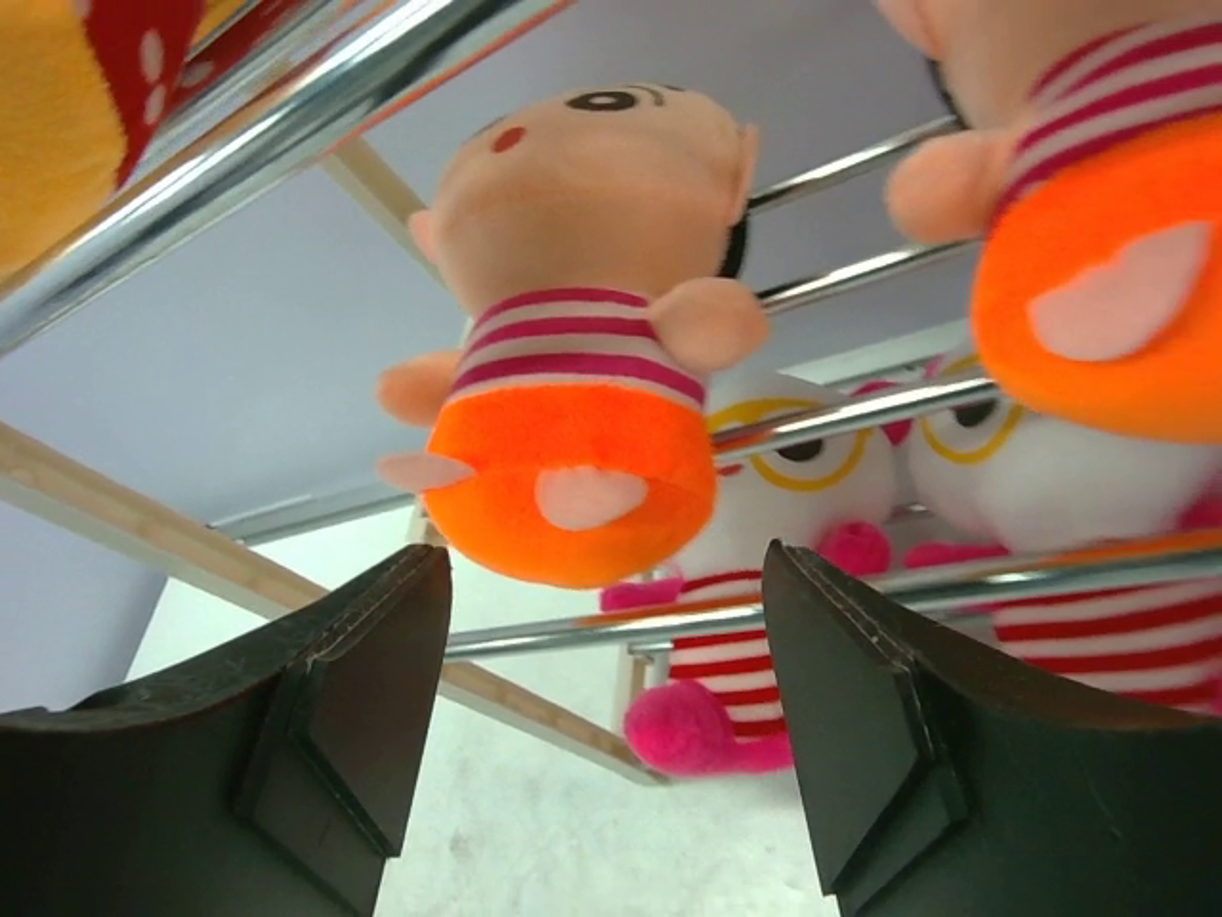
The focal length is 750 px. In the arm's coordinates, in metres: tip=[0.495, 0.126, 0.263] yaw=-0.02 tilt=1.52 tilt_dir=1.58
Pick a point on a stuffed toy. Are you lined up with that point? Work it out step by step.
Stuffed toy: pixel (583, 224)
Going straight down, the gripper lands at: (922, 803)
Error right in the picture ≈ -0.003 m
Error up in the picture ≈ 0.105 m
Picture right, in the arm's axes = (cos(yaw), sin(yaw)) = (cos(-0.02), sin(-0.02)) = (1.000, -0.020)
Picture up, in the arm's axes = (-sin(yaw), cos(yaw)) = (0.020, 1.000)
Move = error right · picture right + error up · picture up = -0.003 · (1.000, -0.020) + 0.105 · (0.020, 1.000) = (-0.001, 0.105) m
Target = tip + move = (0.495, 0.126) + (-0.001, 0.105) = (0.494, 0.231) m
Length of the move = √((-0.001)² + 0.105²) = 0.105 m
Lined up (within 0.02 m)? 0.105 ≥ 0.02, so no
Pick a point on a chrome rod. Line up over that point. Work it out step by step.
Chrome rod: pixel (948, 591)
Going straight down, the gripper lands at: (922, 803)
Error right in the picture ≈ 0.054 m
Error up in the picture ≈ 0.007 m
Picture right, in the arm's axes = (cos(yaw), sin(yaw)) = (cos(-0.02), sin(-0.02)) = (1.000, -0.020)
Picture up, in the arm's axes = (-sin(yaw), cos(yaw)) = (0.020, 1.000)
Move = error right · picture right + error up · picture up = 0.054 · (1.000, -0.020) + 0.007 · (0.020, 1.000) = (0.054, 0.006) m
Target = tip + move = (0.495, 0.126) + (0.054, 0.006) = (0.549, 0.132) m
Length of the move = √(0.054² + 0.006²) = 0.054 m
Lined up before moving (within 0.02 m)? 0.054 ≥ 0.02, so no
